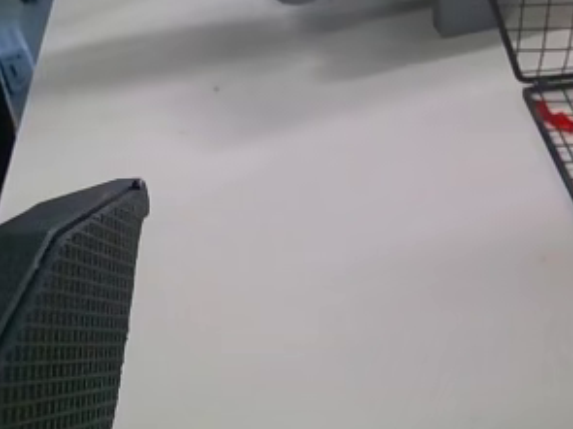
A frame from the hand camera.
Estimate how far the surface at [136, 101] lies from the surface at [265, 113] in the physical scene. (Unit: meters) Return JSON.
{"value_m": 0.075}
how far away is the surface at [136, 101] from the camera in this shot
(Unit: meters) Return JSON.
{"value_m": 0.423}
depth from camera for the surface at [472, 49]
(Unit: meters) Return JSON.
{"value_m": 0.422}
